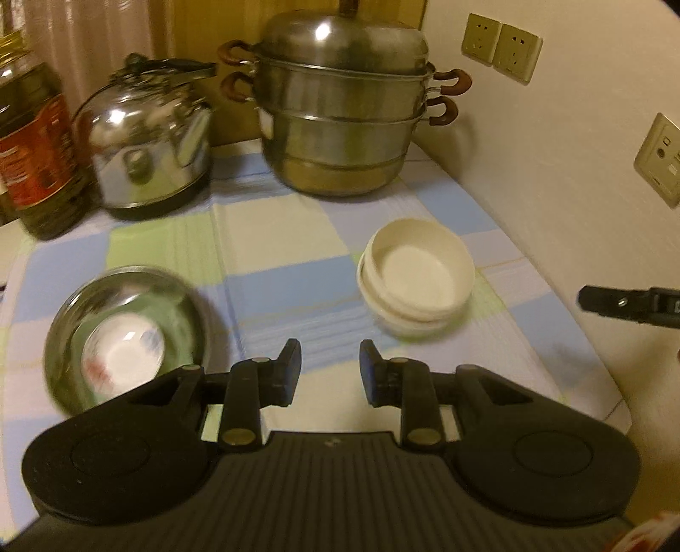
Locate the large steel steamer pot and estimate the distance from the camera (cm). <344, 115>, 39.0 cm
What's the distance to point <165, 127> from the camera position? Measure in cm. Measured from the camera, point <165, 127> is 37.4 cm away.
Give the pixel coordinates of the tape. The camera can't see the tape from here.
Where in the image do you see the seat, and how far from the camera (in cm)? I can't spot any seat.
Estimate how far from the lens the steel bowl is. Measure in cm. From where the picture was taken, the steel bowl is about 31.9 cm away.
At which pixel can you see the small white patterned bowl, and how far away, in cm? <121, 355>, 29.2 cm
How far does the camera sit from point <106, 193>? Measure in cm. The picture puts point <106, 193> at a depth of 39.8 cm.
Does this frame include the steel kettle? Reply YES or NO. YES
